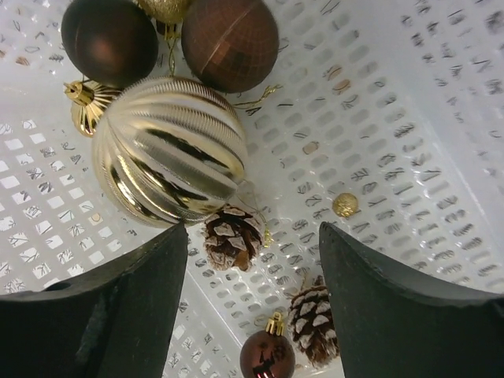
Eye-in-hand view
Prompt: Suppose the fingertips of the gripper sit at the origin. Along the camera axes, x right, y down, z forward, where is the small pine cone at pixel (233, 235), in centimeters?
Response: [-1.0, 0.5, 2.5]

